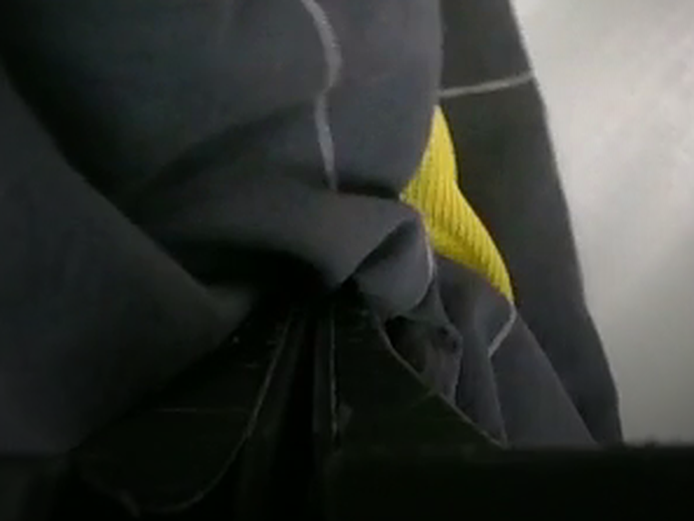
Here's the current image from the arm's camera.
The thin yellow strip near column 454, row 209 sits 16 cm from the camera.
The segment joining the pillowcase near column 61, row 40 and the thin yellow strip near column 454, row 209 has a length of 7 cm.
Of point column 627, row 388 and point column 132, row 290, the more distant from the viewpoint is point column 627, row 388.
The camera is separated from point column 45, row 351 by 11 cm.
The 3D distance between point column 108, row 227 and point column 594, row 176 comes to 11 cm.
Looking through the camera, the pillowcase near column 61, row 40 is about 12 cm away.
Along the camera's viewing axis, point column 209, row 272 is 12 cm out.
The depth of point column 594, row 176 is 19 cm.
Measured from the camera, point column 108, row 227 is 11 cm away.
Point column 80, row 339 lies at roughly 11 cm from the camera.
